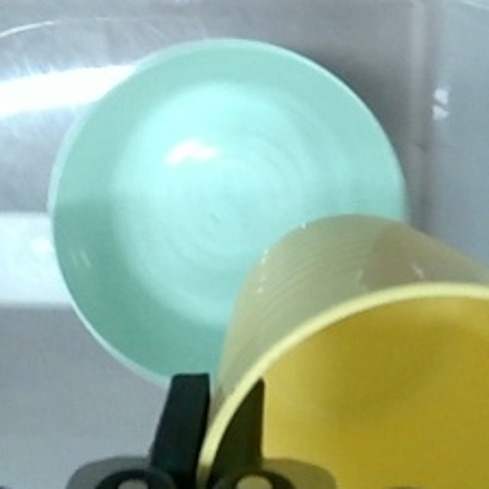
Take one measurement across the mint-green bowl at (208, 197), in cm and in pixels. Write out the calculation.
Real size ≈ 12.4 cm
Opposite edges: (73, 304), (342, 82)
Size in the image = √((342 - 73)² + (304 - 82)²) = 349 px
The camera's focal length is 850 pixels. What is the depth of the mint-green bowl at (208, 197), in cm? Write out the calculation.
Depth = focal length · real size / size in the image = 850 · 12.4 / 349 = 30.2 cm
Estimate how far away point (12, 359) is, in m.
0.329
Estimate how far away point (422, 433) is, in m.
0.196
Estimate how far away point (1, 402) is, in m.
0.329
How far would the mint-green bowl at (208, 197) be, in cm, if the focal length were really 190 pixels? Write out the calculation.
Depth = focal length · real size / size in the image = 190 · 12.4 / 349 = 6.8 cm
